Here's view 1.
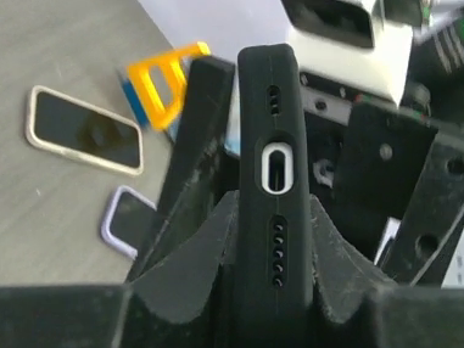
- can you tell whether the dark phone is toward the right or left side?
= left
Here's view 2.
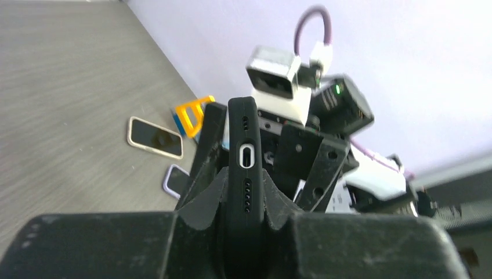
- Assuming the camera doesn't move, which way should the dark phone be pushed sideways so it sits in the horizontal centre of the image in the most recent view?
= right
